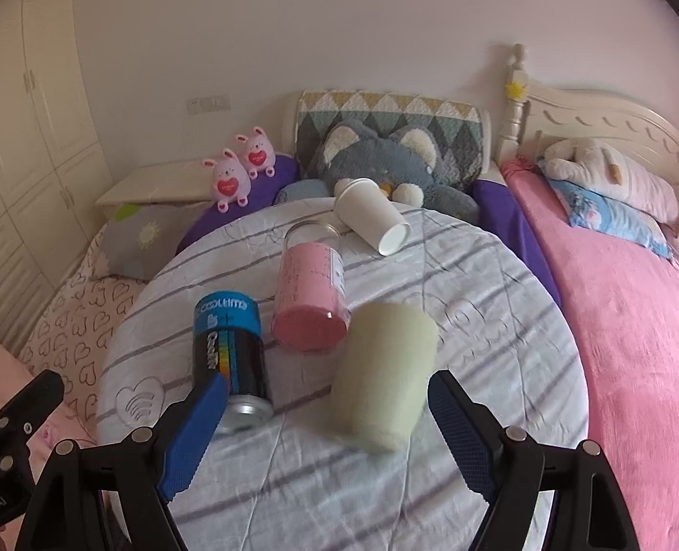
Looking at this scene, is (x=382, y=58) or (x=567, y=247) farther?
(x=382, y=58)

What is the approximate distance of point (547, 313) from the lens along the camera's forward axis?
30.5cm

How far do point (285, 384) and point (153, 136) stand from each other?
5.481 feet

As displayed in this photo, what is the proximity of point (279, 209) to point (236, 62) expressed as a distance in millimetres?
1032

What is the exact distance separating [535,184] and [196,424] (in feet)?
3.895

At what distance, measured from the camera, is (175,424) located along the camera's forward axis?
0.072m

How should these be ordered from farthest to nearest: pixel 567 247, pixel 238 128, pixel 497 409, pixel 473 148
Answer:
1. pixel 238 128
2. pixel 473 148
3. pixel 567 247
4. pixel 497 409

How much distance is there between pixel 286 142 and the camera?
1.020 metres

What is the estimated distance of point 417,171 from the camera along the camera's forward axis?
86.5 centimetres

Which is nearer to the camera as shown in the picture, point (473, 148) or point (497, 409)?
point (497, 409)

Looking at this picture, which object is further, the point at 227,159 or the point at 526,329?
the point at 227,159

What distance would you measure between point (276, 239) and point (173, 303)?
16.4 centimetres

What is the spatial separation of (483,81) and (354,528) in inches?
50.90

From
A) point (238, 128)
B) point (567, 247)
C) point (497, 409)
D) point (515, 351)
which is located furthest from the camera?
point (238, 128)

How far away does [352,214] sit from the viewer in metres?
0.384

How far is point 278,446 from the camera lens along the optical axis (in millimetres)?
211

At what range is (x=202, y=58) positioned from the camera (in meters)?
0.987

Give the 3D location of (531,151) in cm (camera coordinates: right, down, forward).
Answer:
(78.2, -51.5, 96.2)

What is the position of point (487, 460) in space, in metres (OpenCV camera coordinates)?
(0.041, 0.049, 0.062)

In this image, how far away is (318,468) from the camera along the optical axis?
0.198 m

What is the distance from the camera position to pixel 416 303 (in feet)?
1.056

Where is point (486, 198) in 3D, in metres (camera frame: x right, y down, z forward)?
(0.441, -0.238, 0.807)

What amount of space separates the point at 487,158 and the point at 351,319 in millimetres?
954
